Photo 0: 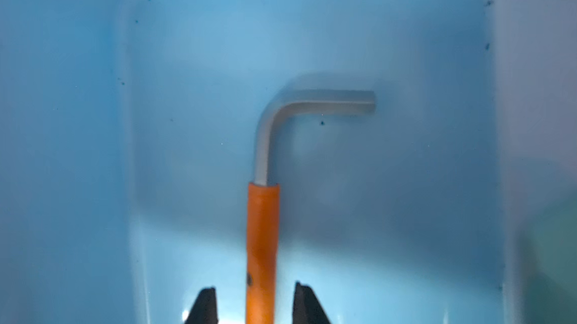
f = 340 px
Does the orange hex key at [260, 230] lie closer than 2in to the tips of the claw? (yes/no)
yes

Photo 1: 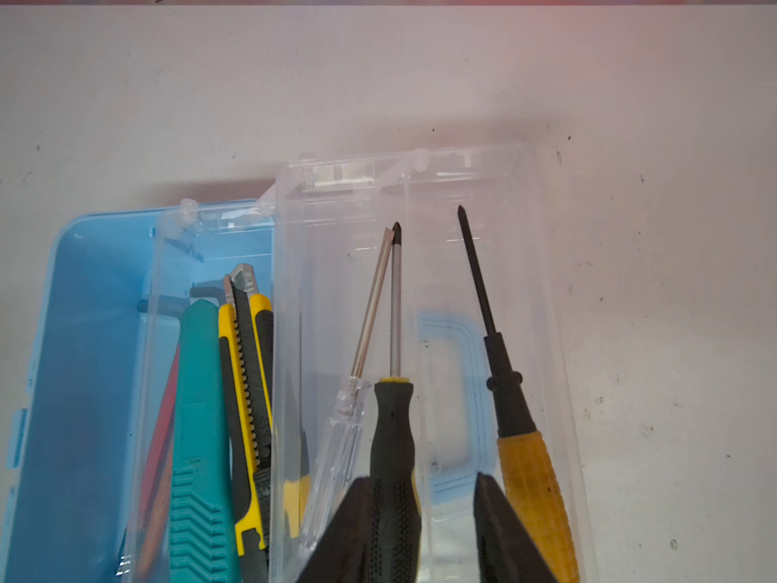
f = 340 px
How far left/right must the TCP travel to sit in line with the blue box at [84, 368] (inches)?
9.1in left

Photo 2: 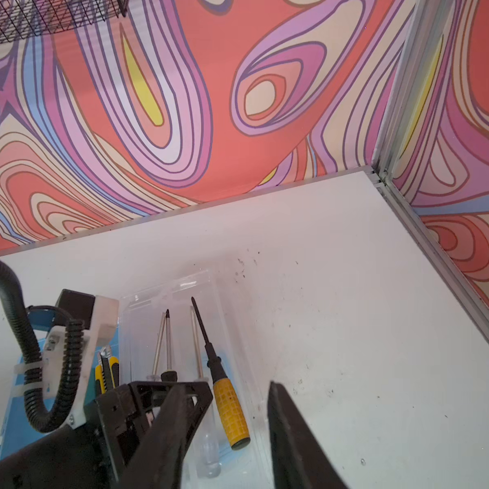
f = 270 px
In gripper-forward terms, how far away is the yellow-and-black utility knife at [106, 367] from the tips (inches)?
7.3in

